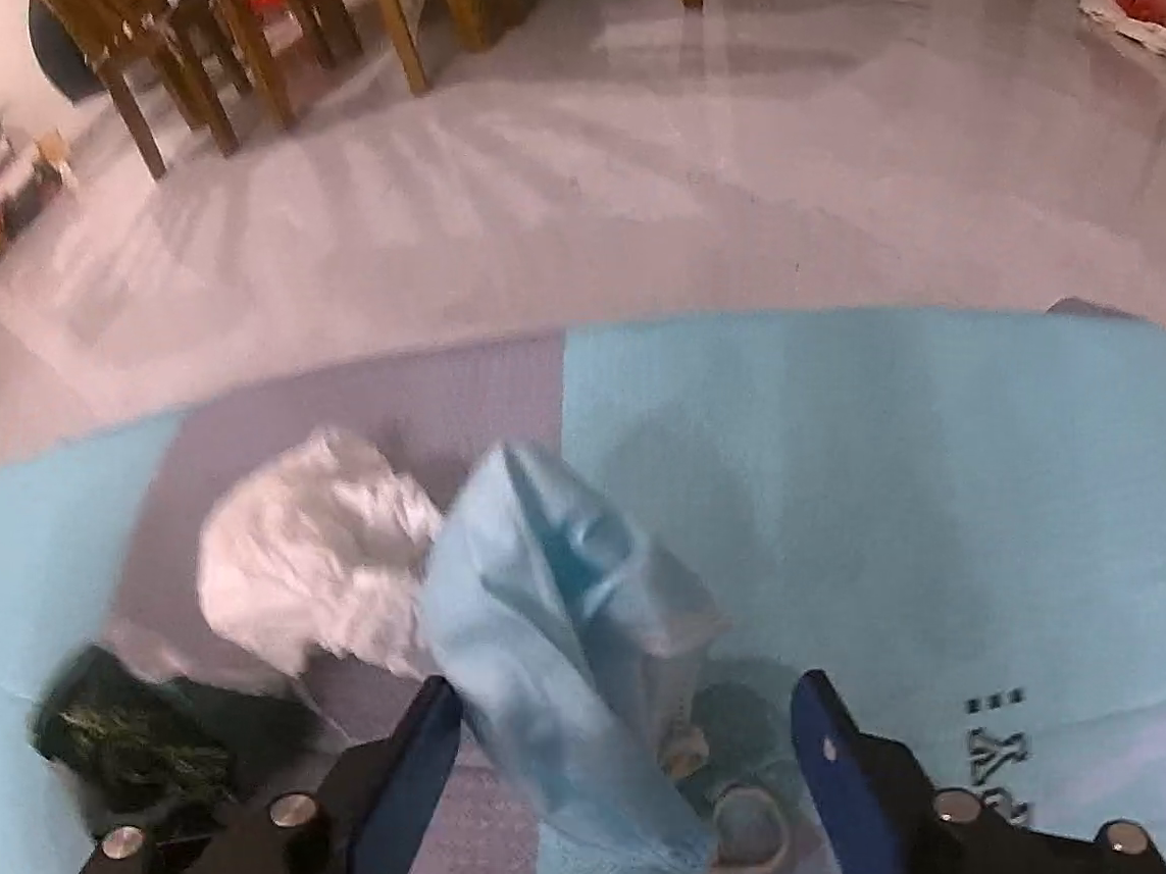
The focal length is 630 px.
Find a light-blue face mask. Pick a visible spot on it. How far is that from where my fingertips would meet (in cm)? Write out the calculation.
Where the fingertips would meet: at (633, 699), depth ≈ 12.9 cm
Light-blue face mask: at (570, 633), depth ≈ 10.6 cm
Ahead = object depth − fingertip depth = 10.6 − 12.9 = -2.3 cm
Right of the fingertips ≈ -1.1 cm
Down from the fingertips ≈ -1.8 cm
Distance = √(ahead² + right² + down²) = √((-2.3)² + (-1.1)² + (-1.8)²) = 3.1 cm
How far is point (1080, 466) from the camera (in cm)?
15.7
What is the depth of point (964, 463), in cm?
16.4
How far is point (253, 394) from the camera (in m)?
0.212
